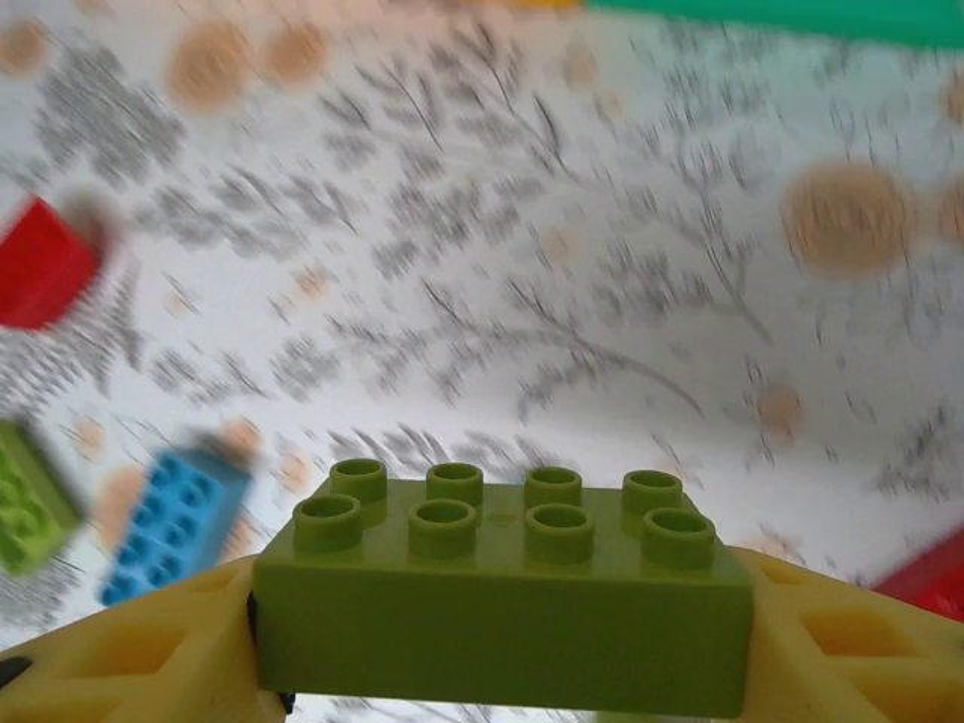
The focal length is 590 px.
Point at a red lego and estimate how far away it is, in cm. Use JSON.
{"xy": [48, 264], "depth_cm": 24.1}
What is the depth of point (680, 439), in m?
0.199
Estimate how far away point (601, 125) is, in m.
0.213
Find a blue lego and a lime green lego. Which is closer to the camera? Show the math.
Blue lego: pixel (178, 526), depth ≈ 21.9 cm
Lime green lego: pixel (544, 594), depth ≈ 7.2 cm
Depths: 7.2 < 21.9
Answer: lime green lego
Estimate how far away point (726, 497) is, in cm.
19.4
